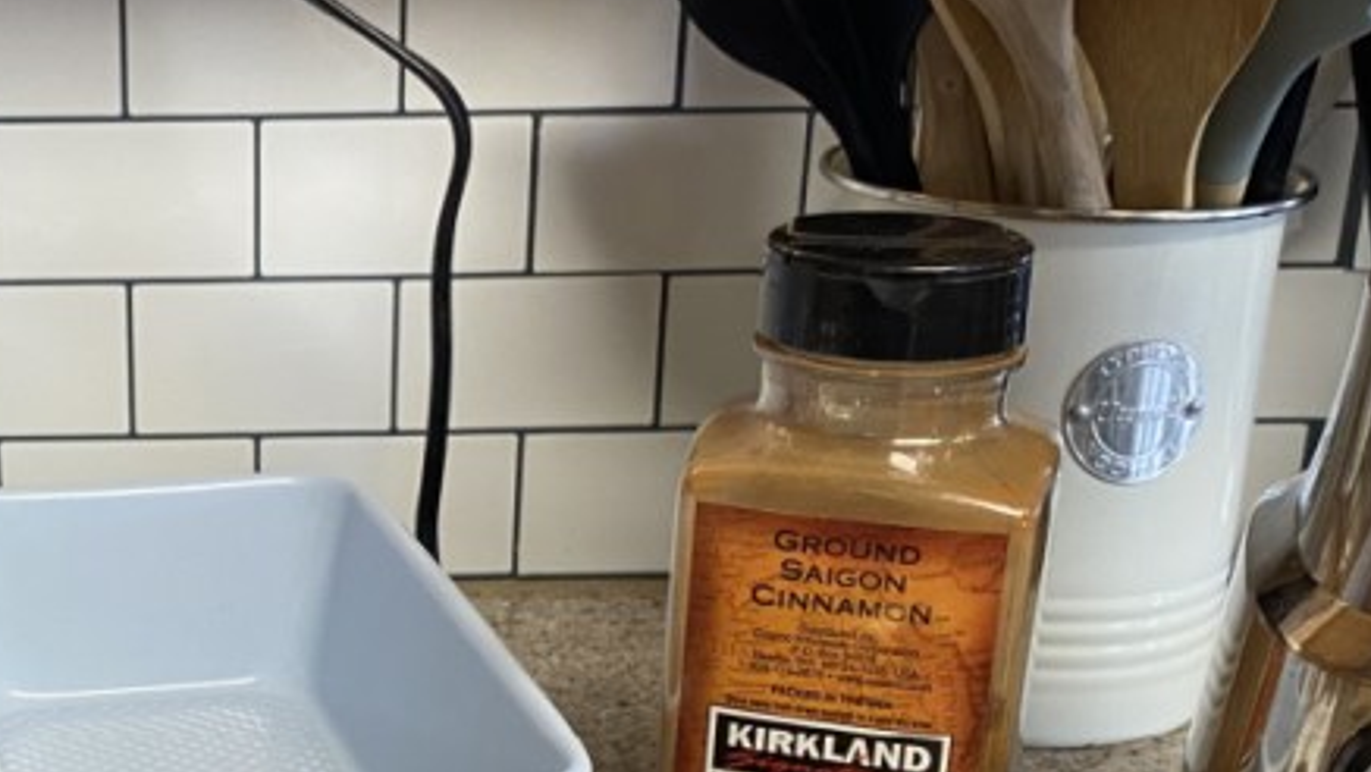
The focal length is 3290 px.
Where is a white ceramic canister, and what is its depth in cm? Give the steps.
Location: (1134, 444)
Endpoints: (1127, 739), (1140, 211)
Size in pixels = sqrt((1140 - 1127)**2 + (739 - 211)**2) = 528 px
Physical size ~ 12.1 cm
Distance = focal length * physical size / size in pixels = 3290 * 12.1 / 528 = 75.4 cm
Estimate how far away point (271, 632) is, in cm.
81.5
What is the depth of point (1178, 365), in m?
0.74
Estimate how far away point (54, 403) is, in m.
0.87
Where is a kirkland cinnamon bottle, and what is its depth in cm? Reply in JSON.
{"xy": [858, 610], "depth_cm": 63.0}
